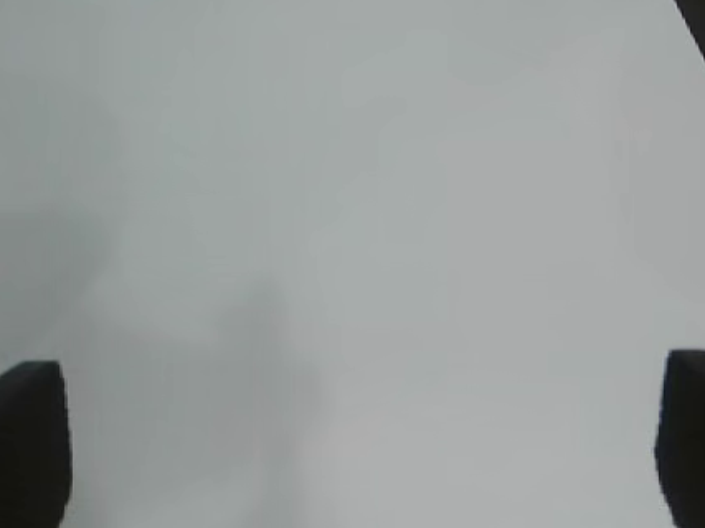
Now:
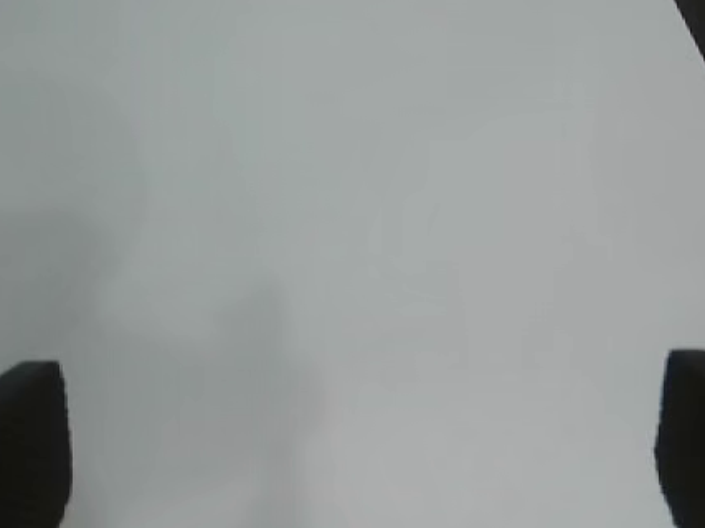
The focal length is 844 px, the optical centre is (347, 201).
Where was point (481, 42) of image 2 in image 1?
[479, 40]
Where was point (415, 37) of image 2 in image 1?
[412, 35]
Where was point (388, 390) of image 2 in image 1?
[381, 389]
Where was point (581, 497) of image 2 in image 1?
[578, 500]
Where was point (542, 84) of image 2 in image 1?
[540, 83]
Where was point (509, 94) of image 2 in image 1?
[507, 93]
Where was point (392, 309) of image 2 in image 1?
[385, 307]
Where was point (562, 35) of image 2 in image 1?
[560, 34]
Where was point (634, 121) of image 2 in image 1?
[633, 120]
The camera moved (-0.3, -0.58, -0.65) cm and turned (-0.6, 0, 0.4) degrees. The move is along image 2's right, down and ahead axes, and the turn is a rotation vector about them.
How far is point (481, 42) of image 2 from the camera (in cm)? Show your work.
In image 1: (479, 40)
Lens distortion: small
Without the rotation = (479, 40) rotated by (0.6, 0, -0.4) degrees = (478, 30)
Shift in y = 30 - 42 = -12 px
Pixels from centre = 30 - 201 = -171 px
Depth = (focal length × move down - pixels from centre × move ahead) / shift = (844 × (-0.58) - (-171) × (-0.65)) / (-12) = (-489.52 - 111.15) / (-12) = -600.67 / (-12) = 50.1 cm
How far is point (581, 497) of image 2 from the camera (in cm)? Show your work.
In image 1: (578, 500)
Lens distortion: small
Without the rotation = (578, 500) rotated by (0.6, 0, -0.4) degrees = (579, 488)
Shift in y = 488 - 497 = -9 px, too small to triangulate
Estimated depth ≈ 32.9 cm
